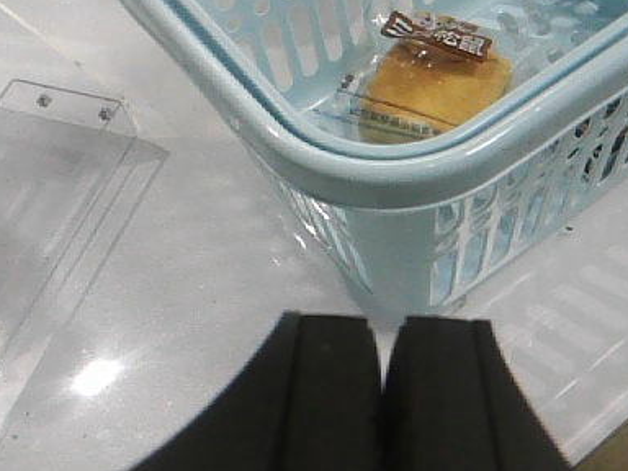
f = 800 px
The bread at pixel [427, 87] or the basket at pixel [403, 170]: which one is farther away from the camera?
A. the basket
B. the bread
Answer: B
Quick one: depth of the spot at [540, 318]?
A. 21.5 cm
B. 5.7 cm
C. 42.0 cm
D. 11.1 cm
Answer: C
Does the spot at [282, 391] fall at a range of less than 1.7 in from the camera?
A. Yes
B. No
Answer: B
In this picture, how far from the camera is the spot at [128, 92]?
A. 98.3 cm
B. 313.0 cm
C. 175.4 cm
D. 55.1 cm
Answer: D
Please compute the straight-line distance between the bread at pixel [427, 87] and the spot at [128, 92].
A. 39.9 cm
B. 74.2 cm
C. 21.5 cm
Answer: C
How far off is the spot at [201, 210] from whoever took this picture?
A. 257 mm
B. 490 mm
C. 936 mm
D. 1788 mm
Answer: B
